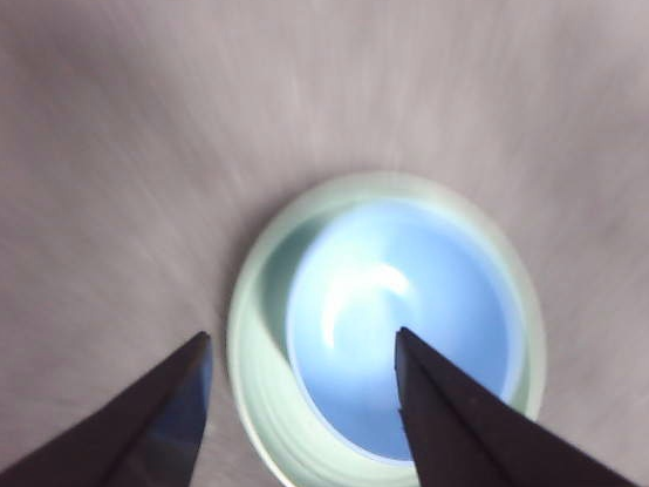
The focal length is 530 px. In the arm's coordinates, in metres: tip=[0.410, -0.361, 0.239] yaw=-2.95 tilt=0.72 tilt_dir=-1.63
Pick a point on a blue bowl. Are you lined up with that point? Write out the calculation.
Blue bowl: at (394, 264)
Going straight down, the gripper lands at: (237, 380)
Offset right in the picture ≈ 0.101 m
Offset up in the picture ≈ 0.073 m
Picture right, in the arm's axes = (cos(yaw), sin(yaw)) = (cos(-2.95), sin(-2.95)) = (-0.982, -0.190)
Picture up, in the arm's axes = (-sin(yaw), cos(yaw)) = (0.190, -0.982)
Move = offset right × picture right + offset up × picture up = 0.101 × (-0.982, -0.190) + 0.073 × (0.190, -0.982) = (-0.085, -0.091) m
New position = tip + move = (0.410, -0.361) + (-0.085, -0.091) = (0.325, -0.452) m
Length of the move = √((-0.085)² + (-0.091)²) = 0.125 m
Lined up (within 0.02 m)? 0.125 ≥ 0.02, so no
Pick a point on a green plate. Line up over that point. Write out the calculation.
Green plate: at (318, 468)
Going straight down, the gripper lands at: (237, 380)
Offset right in the picture ≈ 0.050 m
Offset up in the picture ≈ -0.048 m
Picture right, in the arm's axes = (cos(yaw), sin(yaw)) = (cos(-2.95), sin(-2.95)) = (-0.982, -0.190)
Picture up, in the arm's axes = (-sin(yaw), cos(yaw)) = (0.190, -0.982)
Move = offset right × picture right + offset up × picture up = 0.050 × (-0.982, -0.190) + (-0.048) × (0.190, -0.982) = (-0.058, 0.038) m
New position = tip + move = (0.410, -0.361) + (-0.058, 0.038) = (0.352, -0.323) m
Length of the move = √((-0.058)² + 0.038²) = 0.069 m
Already lined up (within 0.02 m)? 0.069 ≥ 0.02, so no
